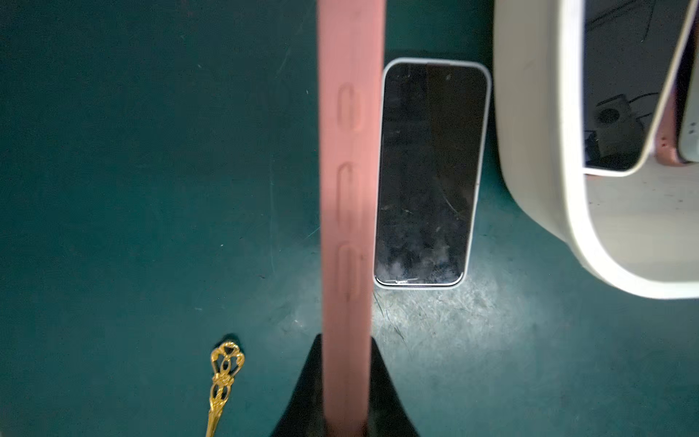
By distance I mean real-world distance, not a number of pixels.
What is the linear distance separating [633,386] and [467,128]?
0.911 feet

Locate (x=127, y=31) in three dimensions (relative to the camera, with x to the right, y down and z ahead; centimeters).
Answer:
(-13.8, -10.6, 15.4)

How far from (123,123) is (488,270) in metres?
0.28

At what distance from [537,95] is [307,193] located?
5.42 inches

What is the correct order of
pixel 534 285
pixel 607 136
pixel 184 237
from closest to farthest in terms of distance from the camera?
pixel 607 136 < pixel 184 237 < pixel 534 285

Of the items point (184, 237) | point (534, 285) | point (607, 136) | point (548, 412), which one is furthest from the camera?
point (548, 412)

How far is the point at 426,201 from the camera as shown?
179 mm

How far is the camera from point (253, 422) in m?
0.21

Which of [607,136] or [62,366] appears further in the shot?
[62,366]

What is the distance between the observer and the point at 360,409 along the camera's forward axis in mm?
60

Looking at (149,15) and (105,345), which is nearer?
(149,15)

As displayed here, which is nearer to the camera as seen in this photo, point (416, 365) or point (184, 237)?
point (184, 237)

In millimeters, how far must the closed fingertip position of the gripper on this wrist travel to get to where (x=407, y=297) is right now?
114

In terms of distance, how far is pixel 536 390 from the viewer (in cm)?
21.9

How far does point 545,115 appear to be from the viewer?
107 millimetres

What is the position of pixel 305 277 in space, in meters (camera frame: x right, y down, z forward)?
(-0.030, 0.047, 0.188)

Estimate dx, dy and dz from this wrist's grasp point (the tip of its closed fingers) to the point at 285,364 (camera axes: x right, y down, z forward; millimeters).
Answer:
(-49, 67, 105)

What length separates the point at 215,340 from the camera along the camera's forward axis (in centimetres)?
19.3

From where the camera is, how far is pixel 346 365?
57 mm

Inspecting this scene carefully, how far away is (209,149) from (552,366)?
0.33m

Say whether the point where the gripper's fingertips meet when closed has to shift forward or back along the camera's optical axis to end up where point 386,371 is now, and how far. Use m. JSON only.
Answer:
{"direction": "back", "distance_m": 0.030}

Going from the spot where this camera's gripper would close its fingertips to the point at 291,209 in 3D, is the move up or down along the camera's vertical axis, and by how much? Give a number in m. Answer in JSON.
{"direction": "up", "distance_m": 0.052}

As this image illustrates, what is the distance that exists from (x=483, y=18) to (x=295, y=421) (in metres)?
0.22

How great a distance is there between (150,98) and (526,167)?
23.3cm

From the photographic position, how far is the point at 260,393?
20.3 cm

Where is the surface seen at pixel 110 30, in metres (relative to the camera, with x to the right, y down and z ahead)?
(-0.148, -0.106, 0.153)

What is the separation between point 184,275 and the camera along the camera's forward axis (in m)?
0.18
